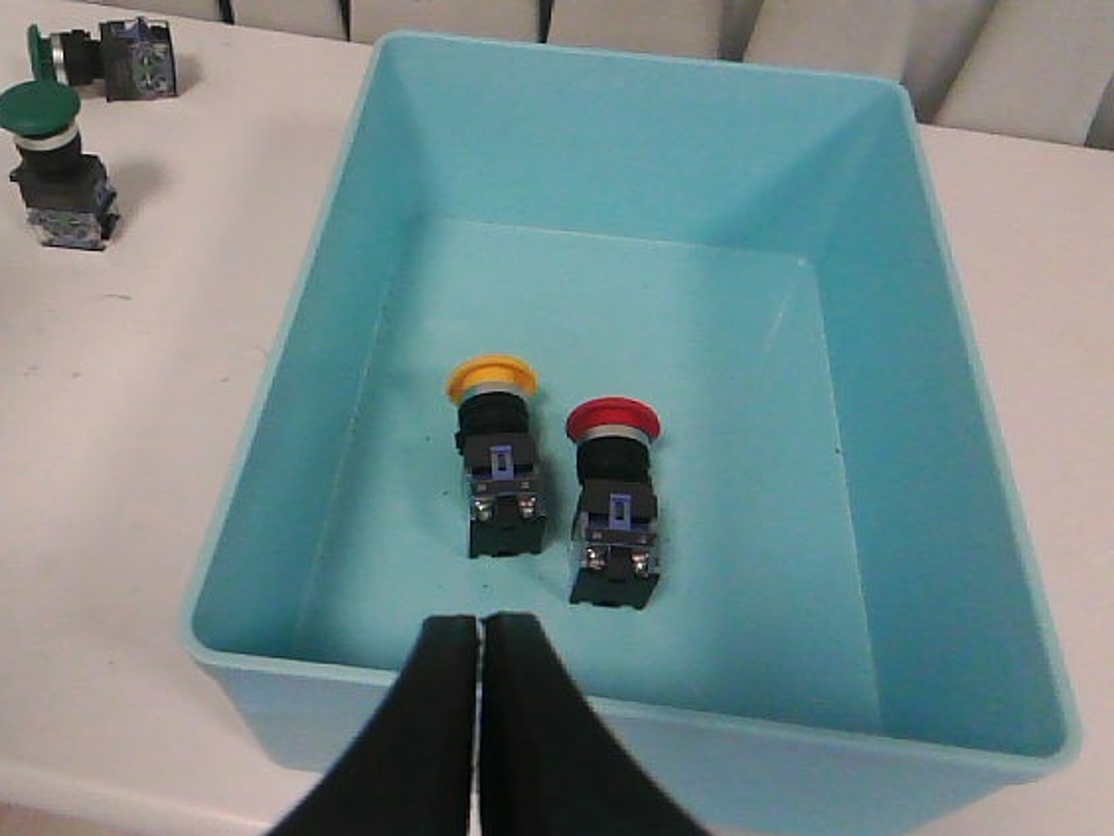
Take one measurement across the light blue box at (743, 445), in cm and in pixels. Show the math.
Actual size: about 23.3 cm
Edge pixels: (267, 379), (1010, 482)
Apparent size = sqrt((1010 - 267)^2 + (482 - 379)^2) = 750 px
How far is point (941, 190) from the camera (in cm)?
55.1
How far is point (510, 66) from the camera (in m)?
0.450
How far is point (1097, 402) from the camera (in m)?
0.464
